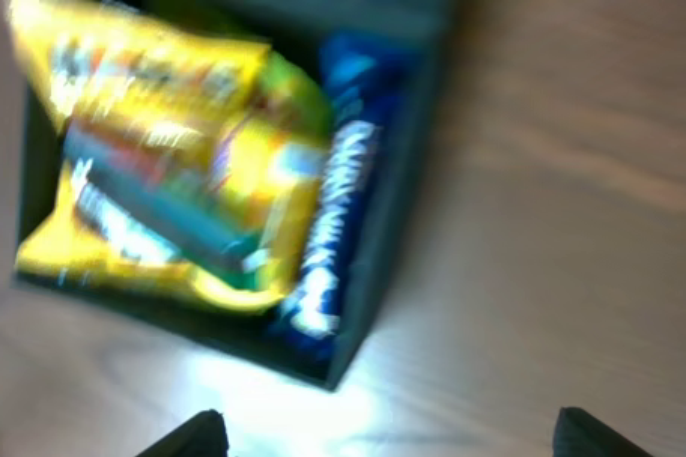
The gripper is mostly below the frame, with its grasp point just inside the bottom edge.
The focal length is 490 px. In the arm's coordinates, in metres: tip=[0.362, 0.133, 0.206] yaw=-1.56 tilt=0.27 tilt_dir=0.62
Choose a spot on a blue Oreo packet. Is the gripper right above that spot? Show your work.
Blue Oreo packet: at (366, 65)
Spot straight below the gripper: (441, 252)
Error right in the image ≈ -0.040 m
Error up in the image ≈ 0.105 m
Image right, in the arm's axes = (cos(yaw), sin(yaw)) = (cos(-1.56), sin(-1.56)) = (0.011, -1.000)
Image up, in the arm's axes = (-sin(yaw), cos(yaw)) = (1.000, 0.011)
Move = error right × image right + error up × image up = -0.040 × (0.011, -1.000) + 0.105 × (1.000, 0.011) = (0.105, 0.041) m
New position = tip + move = (0.362, 0.133) + (0.105, 0.041) = (0.467, 0.174) m
Distance to move = √(0.105² + 0.041²) = 0.113 m
Lined up (within 0.02 m)? 0.113 ≥ 0.02, so no
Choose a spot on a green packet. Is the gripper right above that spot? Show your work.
Green packet: at (292, 102)
Spot straight below the gripper: (441, 252)
Error right in the image ≈ -0.080 m
Error up in the image ≈ 0.087 m
Image right, in the arm's axes = (cos(yaw), sin(yaw)) = (cos(-1.56), sin(-1.56)) = (0.011, -1.000)
Image up, in the arm's axes = (-sin(yaw), cos(yaw)) = (1.000, 0.011)
Move = error right × image right + error up × image up = -0.080 × (0.011, -1.000) + 0.087 × (1.000, 0.011) = (0.086, 0.081) m
New position = tip + move = (0.362, 0.133) + (0.086, 0.081) = (0.448, 0.214) m
Distance to move = √(0.086² + 0.081²) = 0.118 m
Lined up (within 0.02 m)? 0.118 ≥ 0.02, so no
